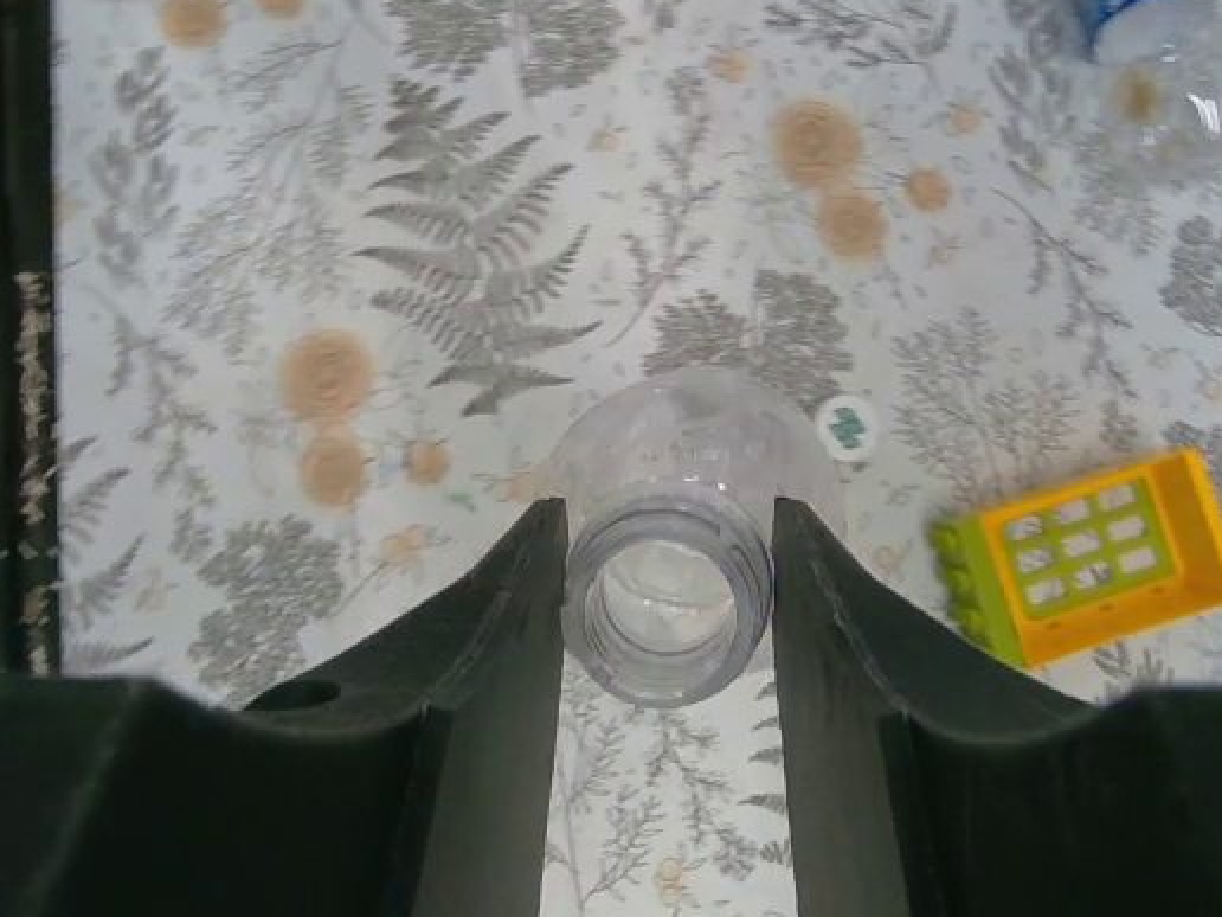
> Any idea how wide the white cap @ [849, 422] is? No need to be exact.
26 millimeters
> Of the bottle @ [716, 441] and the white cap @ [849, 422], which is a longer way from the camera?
the white cap
